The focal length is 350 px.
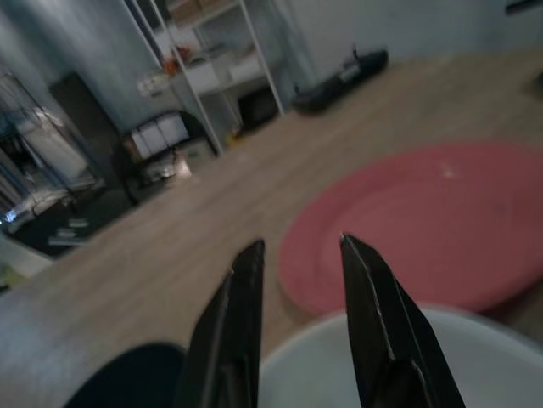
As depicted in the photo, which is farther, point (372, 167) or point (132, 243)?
point (132, 243)

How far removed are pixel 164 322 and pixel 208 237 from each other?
0.123m

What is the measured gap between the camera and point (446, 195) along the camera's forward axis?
11.36 inches

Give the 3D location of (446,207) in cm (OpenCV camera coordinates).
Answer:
(13.8, 0.6, 27.7)

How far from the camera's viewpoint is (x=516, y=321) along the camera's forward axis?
18.5 centimetres

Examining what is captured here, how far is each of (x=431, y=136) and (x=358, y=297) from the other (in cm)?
35.6

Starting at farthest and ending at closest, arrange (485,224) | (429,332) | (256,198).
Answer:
(256,198), (485,224), (429,332)

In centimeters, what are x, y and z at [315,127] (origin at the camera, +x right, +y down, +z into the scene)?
(6.7, -11.9, 57.1)

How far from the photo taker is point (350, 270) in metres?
0.095

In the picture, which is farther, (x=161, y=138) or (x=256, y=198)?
(x=161, y=138)

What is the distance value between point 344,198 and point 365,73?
0.395 meters

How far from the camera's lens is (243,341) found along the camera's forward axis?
6.7 centimetres

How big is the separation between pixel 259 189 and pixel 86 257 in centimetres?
30.1

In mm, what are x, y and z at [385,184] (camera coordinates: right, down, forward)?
(108, -16, 338)

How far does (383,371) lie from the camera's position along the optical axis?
2.60 inches

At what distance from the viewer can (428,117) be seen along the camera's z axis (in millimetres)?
430

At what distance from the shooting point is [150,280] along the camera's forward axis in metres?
0.393

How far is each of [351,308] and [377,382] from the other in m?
0.023

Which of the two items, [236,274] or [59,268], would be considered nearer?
[236,274]

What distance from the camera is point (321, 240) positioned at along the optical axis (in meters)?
0.307

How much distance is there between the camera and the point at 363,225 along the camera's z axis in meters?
0.304

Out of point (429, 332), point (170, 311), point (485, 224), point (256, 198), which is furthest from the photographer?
point (256, 198)

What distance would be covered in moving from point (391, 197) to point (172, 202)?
14.81 inches
